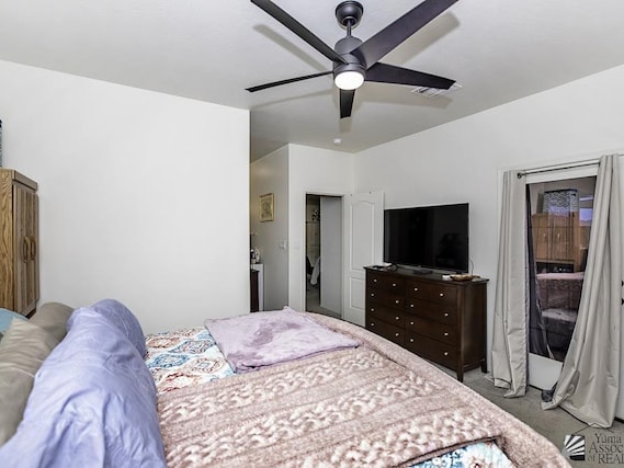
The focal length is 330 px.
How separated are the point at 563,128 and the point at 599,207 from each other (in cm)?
75

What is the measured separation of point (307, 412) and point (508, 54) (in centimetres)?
257

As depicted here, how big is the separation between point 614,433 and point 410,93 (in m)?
2.98

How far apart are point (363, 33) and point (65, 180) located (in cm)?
254

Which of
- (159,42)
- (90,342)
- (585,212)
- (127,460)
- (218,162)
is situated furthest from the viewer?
(218,162)

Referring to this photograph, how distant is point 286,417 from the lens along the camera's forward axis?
1171 mm

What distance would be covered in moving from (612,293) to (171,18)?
344 cm

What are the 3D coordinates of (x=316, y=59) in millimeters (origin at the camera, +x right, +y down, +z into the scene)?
(33, -1243, 2363)

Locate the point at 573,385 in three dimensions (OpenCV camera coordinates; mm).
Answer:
(1995, 1156, 2500)

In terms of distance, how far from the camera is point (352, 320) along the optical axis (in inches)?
194

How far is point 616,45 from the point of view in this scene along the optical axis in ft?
7.01

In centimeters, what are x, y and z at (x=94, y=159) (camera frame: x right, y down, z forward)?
(-181, -62, 280)

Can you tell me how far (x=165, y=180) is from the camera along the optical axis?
3.07m

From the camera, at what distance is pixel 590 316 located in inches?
94.6

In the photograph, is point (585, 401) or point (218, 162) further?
point (218, 162)

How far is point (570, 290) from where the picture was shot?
2711 mm

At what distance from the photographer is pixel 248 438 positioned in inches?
41.7

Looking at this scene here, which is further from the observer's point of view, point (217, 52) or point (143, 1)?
point (217, 52)

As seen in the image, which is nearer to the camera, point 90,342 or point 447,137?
point 90,342

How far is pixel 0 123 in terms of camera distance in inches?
95.6

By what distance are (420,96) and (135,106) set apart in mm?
2545

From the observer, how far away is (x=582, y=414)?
94.4 inches

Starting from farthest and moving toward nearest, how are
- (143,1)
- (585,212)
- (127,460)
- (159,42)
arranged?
(585,212)
(159,42)
(143,1)
(127,460)
